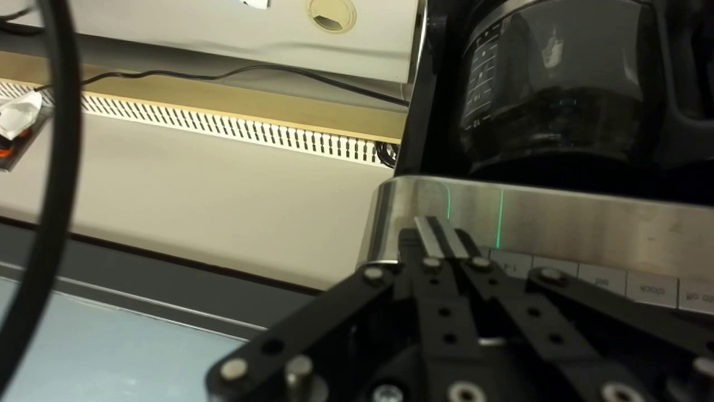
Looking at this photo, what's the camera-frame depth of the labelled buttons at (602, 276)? 15.1 centimetres
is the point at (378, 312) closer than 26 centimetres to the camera yes
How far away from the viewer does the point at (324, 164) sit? 60.1 centimetres
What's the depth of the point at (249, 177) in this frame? 59.7 centimetres
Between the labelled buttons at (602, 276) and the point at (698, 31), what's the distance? 16.8 centimetres
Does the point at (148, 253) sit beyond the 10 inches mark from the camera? yes
